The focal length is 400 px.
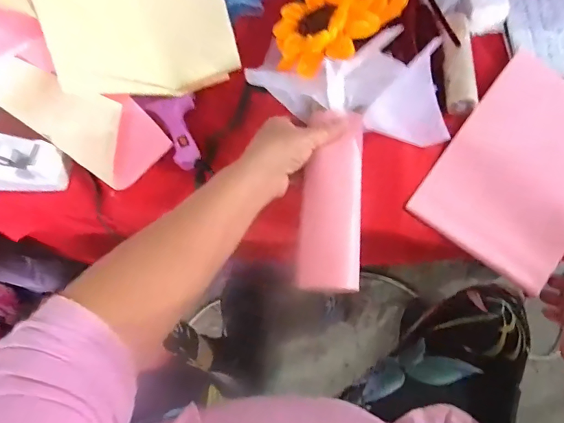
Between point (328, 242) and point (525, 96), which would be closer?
point (328, 242)

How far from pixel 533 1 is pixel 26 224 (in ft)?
2.283

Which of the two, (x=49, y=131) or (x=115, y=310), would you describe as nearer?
(x=115, y=310)

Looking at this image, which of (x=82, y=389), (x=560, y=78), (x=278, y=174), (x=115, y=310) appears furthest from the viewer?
(x=560, y=78)

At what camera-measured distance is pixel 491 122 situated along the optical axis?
49.0cm

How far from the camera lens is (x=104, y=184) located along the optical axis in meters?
0.504

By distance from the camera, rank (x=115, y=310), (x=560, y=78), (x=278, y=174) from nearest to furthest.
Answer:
(x=115, y=310)
(x=278, y=174)
(x=560, y=78)

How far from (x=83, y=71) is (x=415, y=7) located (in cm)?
39.7

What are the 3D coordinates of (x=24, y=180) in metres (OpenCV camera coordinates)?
(-0.276, -0.029, 0.498)

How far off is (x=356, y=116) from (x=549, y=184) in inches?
9.72

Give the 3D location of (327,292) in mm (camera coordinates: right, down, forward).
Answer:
(47, 82, 390)

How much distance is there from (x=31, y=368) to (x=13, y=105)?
36.5 centimetres

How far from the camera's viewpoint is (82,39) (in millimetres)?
489

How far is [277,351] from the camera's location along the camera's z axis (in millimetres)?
877

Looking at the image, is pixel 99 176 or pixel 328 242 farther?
pixel 99 176

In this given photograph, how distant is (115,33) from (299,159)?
0.881 ft

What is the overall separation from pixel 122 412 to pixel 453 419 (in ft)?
0.959

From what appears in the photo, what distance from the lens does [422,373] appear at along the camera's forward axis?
1.311ft

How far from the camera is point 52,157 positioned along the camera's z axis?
509mm

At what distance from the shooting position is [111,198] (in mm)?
507

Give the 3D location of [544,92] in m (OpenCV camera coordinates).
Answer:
(0.327, -0.148, 0.476)

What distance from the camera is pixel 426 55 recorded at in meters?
0.406

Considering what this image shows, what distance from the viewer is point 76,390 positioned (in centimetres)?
24.3
